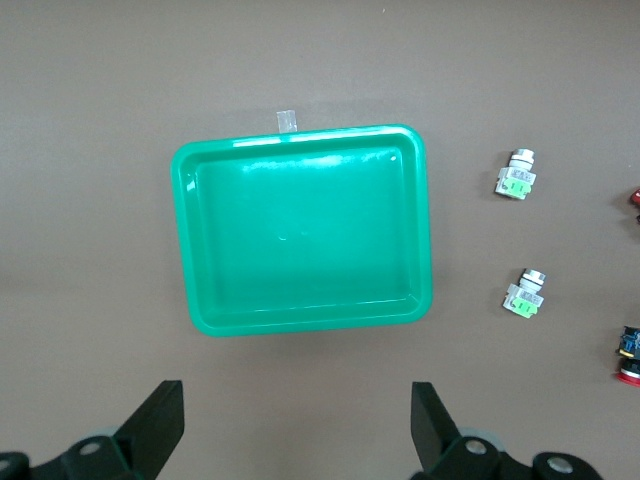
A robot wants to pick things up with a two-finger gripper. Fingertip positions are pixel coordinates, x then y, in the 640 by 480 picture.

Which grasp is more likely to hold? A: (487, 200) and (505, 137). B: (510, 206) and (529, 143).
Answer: B

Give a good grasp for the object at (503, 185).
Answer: [[487, 168], [539, 183]]

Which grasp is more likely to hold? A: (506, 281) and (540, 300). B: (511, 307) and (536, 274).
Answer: A

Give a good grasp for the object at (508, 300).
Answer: [[496, 284], [546, 302]]

